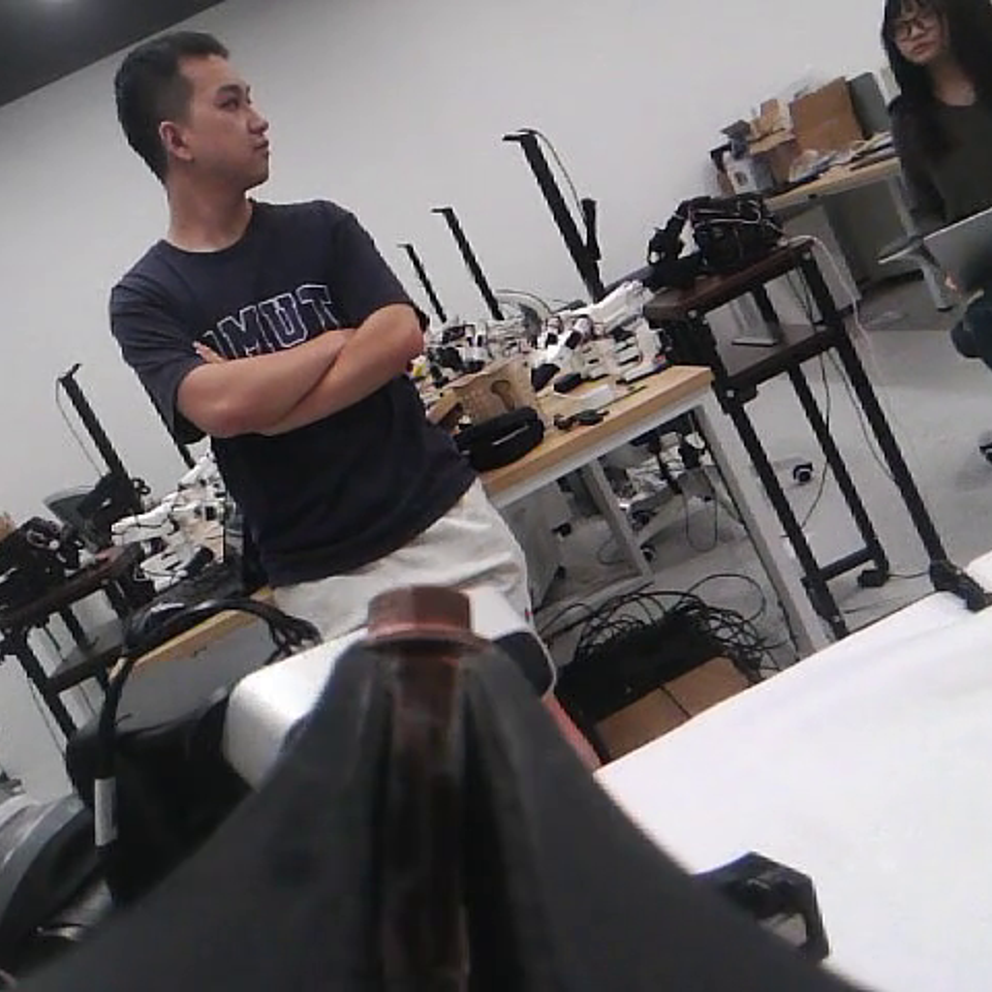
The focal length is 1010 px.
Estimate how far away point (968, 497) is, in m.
2.619
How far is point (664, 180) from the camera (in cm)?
416.8
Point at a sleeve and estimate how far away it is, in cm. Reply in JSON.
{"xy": [151, 335], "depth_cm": 139.7}
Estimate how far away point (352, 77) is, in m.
3.906
